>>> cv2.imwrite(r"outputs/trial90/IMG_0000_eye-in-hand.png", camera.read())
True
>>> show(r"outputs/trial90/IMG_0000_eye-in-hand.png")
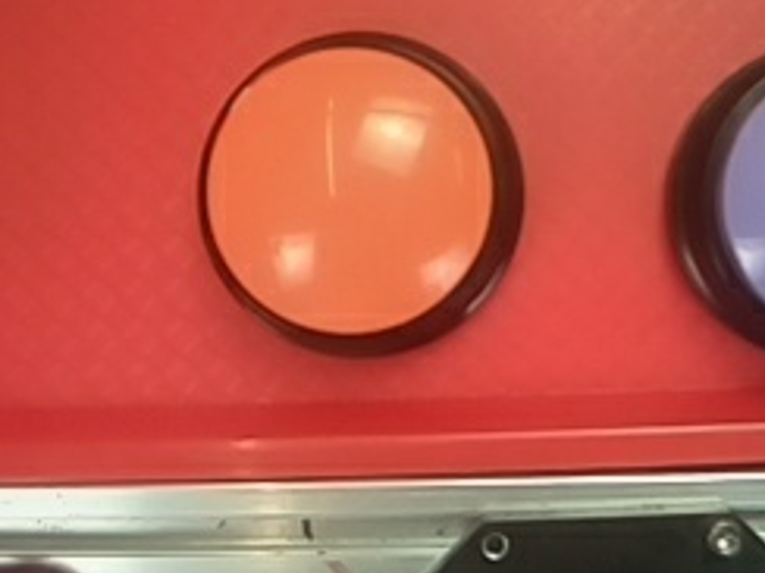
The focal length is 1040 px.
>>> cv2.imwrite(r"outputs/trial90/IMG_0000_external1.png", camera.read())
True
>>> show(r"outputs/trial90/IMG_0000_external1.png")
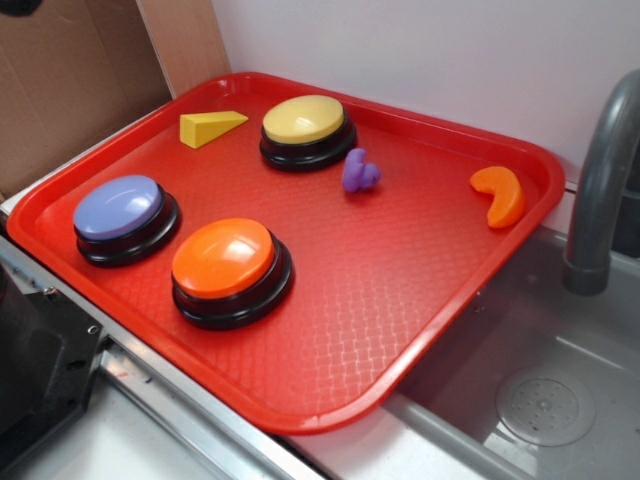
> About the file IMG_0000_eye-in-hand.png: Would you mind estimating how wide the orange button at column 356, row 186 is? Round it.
Approximately 0.08 meters.
